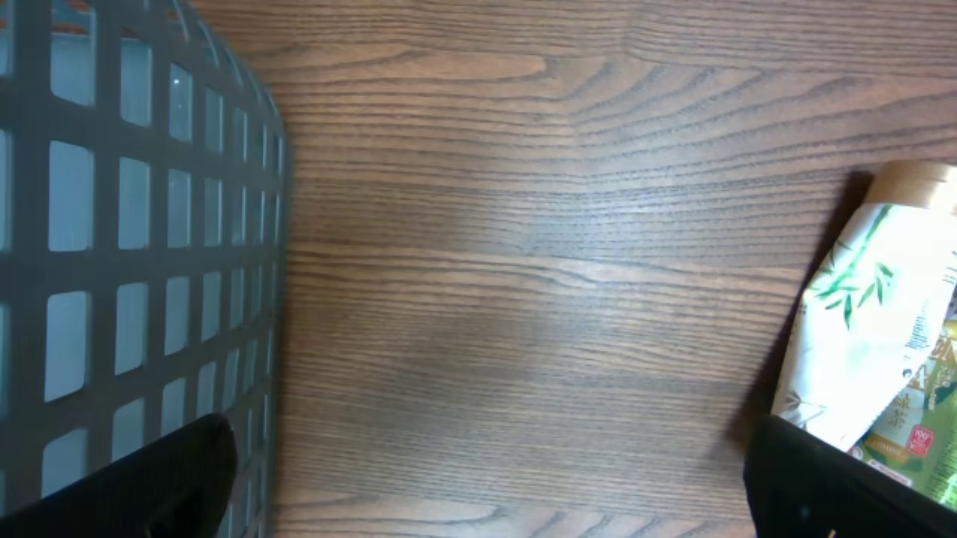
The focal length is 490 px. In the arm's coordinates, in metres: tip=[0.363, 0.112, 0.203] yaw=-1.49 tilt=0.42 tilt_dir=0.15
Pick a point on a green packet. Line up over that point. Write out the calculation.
Green packet: at (908, 443)
Going straight down, the gripper lands at: (489, 313)
Offset right in the picture ~ 0.236 m
Offset up in the picture ~ -0.065 m
Picture right, in the arm's axes = (cos(yaw), sin(yaw)) = (cos(-1.49), sin(-1.49)) = (0.081, -0.997)
Picture up, in the arm's axes = (-sin(yaw), cos(yaw)) = (0.997, 0.081)
Move = offset right * picture right + offset up * picture up = 0.236 * (0.081, -0.997) + (-0.065) * (0.997, 0.081) = (-0.046, -0.241) m
New position = tip + move = (0.363, 0.112) + (-0.046, -0.241) = (0.317, -0.129) m
Length of the move = sqrt((-0.046)**2 + (-0.241)**2) = 0.245 m
Lined up already (within 0.02 m)? 0.245 >= 0.02, so no
